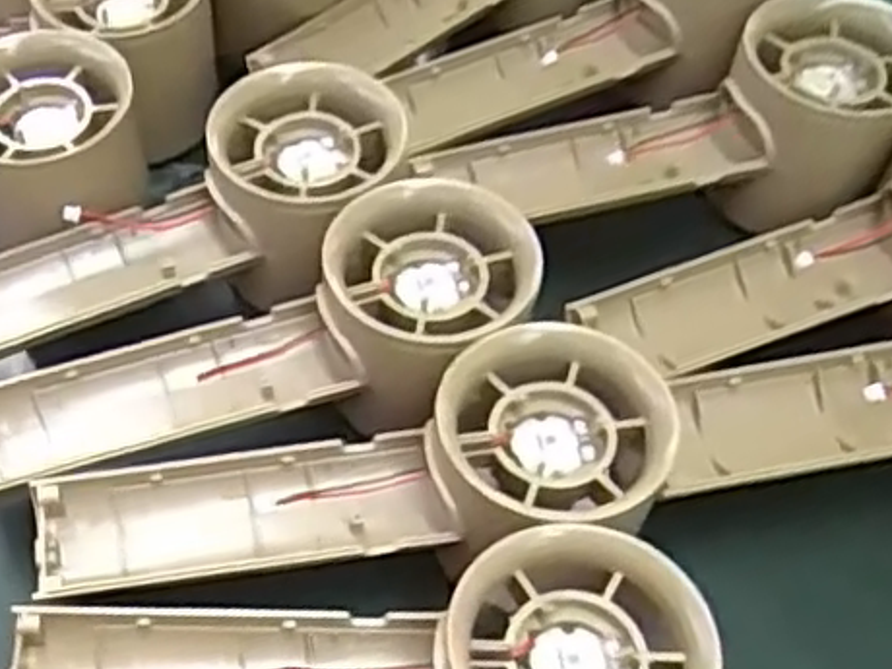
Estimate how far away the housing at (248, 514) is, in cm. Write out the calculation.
Edge pixels: (35, 494), (679, 416)
Actual span ≈ 15.6 cm
Apparent span = √((679 − 35)² + (494 − 416)²) = 649 px
Focal length ≈ 1130 px
Depth = focal length × actual span / apparent span = 1130 × 15.6 / 649 = 27.2 cm
